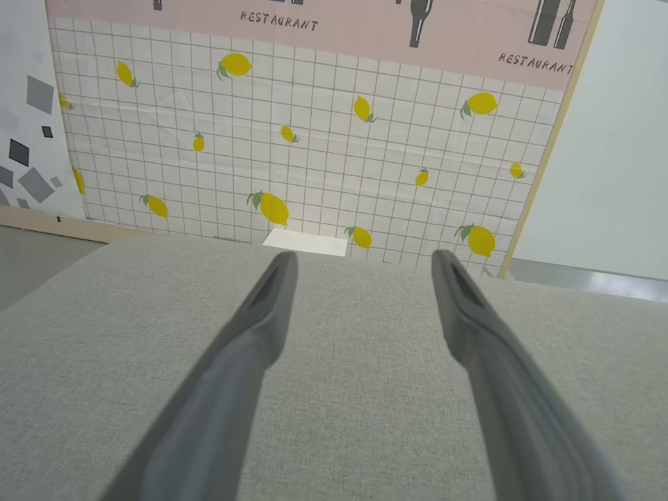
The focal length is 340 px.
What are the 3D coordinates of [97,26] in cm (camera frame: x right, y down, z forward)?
(-55.7, -52.8, 78.0)

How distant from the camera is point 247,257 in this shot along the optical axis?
1.398 feet

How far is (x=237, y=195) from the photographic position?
37.37 inches

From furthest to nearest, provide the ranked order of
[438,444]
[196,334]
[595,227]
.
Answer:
[595,227] → [196,334] → [438,444]

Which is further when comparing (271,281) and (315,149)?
(315,149)

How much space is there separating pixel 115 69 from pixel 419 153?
77.9 cm

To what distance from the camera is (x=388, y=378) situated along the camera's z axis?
0.884 feet

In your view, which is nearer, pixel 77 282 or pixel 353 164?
pixel 77 282

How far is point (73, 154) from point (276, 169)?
578 mm

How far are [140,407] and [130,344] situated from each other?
0.069 meters

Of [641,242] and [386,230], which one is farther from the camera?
[641,242]

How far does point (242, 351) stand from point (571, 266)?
1345 mm

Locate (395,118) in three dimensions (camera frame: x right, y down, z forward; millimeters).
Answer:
(151, -322, 806)

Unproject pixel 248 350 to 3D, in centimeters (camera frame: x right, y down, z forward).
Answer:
(-1.9, 2.2, 7.6)

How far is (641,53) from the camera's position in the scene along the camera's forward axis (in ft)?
2.666

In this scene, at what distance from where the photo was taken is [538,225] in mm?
1066

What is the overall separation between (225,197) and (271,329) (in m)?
0.934

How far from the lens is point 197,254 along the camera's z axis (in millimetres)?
427

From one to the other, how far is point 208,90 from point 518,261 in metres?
1.084

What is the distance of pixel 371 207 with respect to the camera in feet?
3.021

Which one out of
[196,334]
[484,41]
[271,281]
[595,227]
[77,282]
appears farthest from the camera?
[595,227]

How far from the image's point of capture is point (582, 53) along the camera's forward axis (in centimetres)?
69.7

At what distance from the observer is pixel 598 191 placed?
0.993 meters
